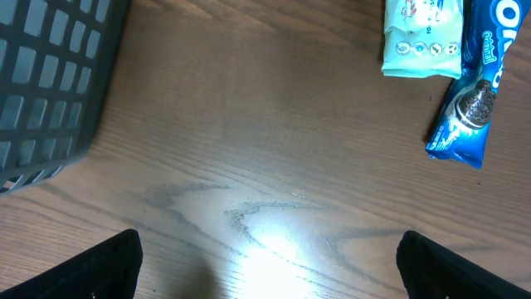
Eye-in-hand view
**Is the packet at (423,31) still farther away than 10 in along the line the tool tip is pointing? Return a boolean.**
false

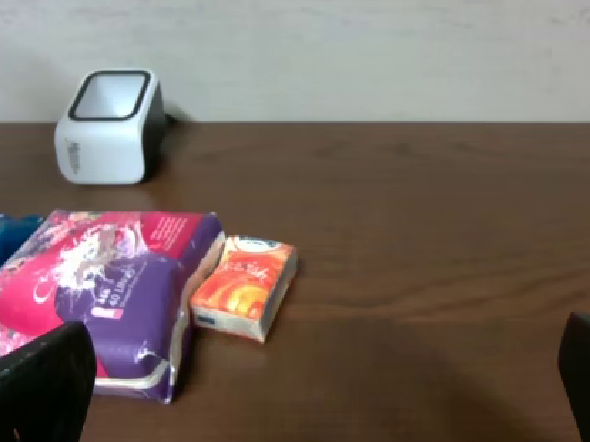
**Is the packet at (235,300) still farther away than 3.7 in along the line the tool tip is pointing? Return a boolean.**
true

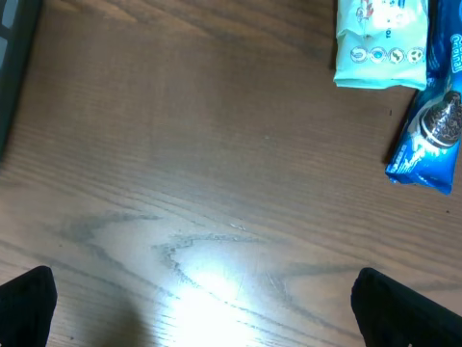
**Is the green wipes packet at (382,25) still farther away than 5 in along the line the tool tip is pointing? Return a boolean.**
true

